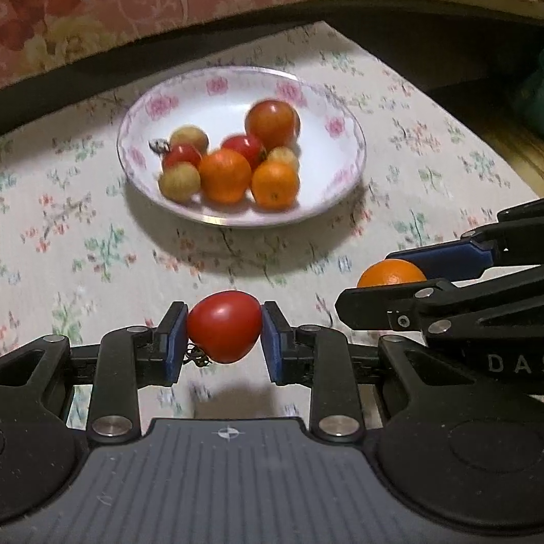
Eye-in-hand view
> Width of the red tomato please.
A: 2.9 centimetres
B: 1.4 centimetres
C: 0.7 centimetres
A: 2.9 centimetres
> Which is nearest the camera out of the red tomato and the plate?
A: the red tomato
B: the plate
A: the red tomato
